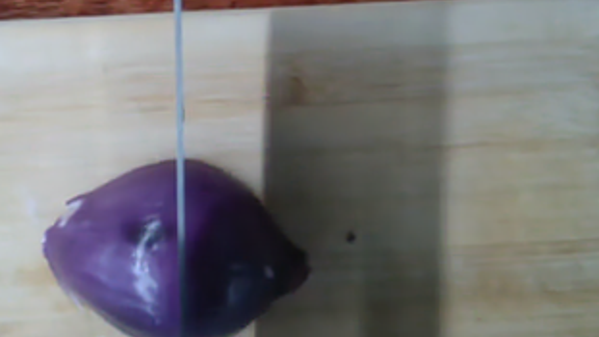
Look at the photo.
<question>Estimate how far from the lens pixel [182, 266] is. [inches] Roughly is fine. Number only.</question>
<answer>12</answer>
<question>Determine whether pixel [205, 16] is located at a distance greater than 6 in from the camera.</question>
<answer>yes</answer>
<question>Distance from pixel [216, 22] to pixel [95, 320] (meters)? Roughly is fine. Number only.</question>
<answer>0.13</answer>
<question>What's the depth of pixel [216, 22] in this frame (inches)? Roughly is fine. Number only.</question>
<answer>13</answer>
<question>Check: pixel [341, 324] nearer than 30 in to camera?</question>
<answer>yes</answer>
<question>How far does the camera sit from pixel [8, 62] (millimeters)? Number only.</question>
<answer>326</answer>
